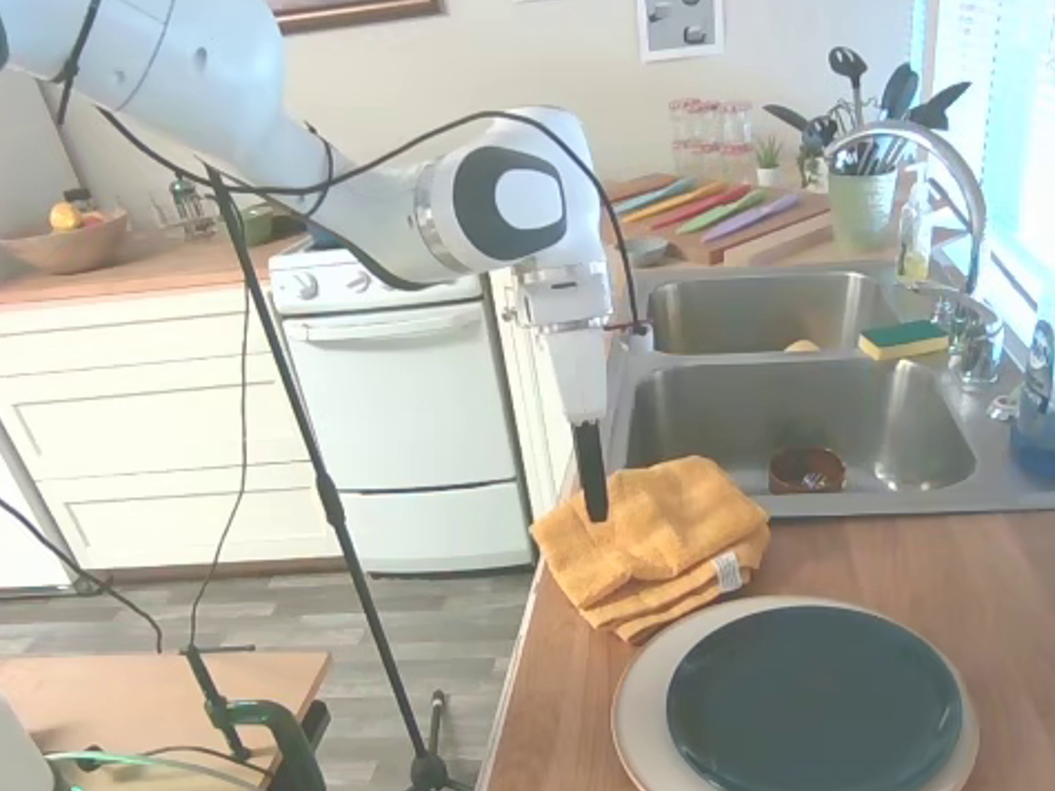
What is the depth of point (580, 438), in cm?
75.0
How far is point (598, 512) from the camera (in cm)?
78.1
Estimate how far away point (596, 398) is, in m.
0.703
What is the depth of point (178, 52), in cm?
47.8
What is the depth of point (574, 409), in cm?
70.4
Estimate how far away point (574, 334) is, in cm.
70.1
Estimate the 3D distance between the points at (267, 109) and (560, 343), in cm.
26.3
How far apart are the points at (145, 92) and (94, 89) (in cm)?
2.7
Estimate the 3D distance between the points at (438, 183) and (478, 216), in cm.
4.4
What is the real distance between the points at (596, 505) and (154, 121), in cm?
43.4
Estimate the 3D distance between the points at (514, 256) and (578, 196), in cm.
9.4
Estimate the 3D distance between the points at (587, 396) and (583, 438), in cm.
5.7
